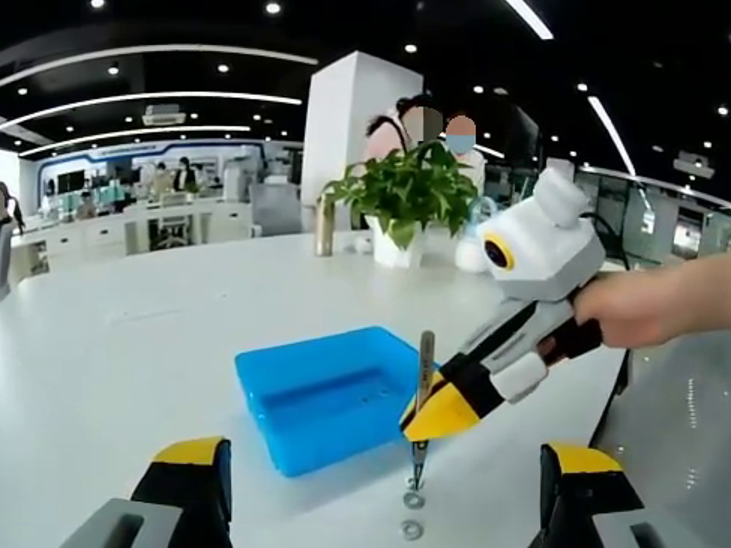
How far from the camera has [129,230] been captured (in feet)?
7.30

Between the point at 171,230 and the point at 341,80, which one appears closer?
the point at 341,80

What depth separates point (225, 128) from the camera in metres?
4.71

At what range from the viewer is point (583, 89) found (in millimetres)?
2447

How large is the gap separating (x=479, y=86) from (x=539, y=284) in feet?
13.16

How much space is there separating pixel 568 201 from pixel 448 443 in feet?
0.73

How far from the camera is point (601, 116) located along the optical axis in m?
2.68

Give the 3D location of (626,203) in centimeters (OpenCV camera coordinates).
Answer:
(419.4, -123.4, 375.8)

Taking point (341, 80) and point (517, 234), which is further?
point (341, 80)

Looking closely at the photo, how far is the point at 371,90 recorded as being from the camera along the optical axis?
2843mm

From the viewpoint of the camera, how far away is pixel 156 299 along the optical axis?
1.746 ft

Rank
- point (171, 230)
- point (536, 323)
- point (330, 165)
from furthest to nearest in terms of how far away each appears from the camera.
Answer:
point (171, 230) > point (330, 165) > point (536, 323)

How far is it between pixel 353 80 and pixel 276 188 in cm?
134.1

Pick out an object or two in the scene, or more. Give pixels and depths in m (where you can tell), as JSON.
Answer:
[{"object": "container", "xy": [326, 389], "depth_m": 0.317}, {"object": "thin metal tweezers", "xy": [424, 358]}]

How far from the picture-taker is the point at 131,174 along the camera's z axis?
395.2 cm

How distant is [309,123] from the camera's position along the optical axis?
3396 mm

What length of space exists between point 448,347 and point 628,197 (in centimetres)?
545.2

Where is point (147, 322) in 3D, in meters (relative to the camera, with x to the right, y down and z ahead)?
(-0.371, 0.075, 0.440)
